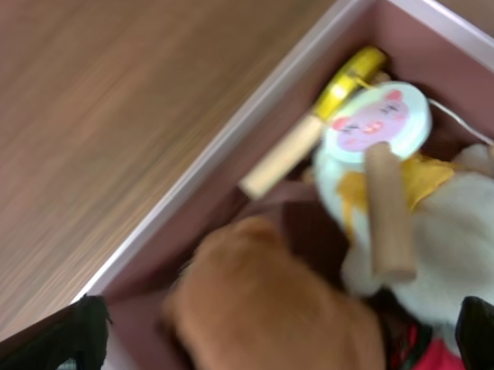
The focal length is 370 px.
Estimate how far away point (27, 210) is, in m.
0.258
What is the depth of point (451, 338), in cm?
14.3
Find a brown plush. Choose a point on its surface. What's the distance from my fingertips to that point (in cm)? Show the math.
Where the fingertips would meet: pixel (280, 314), depth ≈ 9.5 cm
Brown plush: pixel (273, 330), depth ≈ 14.2 cm
Ahead = object depth - fingertip depth = 14.2 - 9.5 = 4.7 cm
Right of the fingertips ≈ -0.3 cm
Down from the fingertips ≈ 2.3 cm
Distance = √(ahead² + right² + down²) = √(4.7² + (-0.3)² + 2.3²) = 5.2 cm
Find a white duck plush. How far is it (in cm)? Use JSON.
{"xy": [487, 233], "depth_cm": 13.9}
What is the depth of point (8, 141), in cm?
26.8
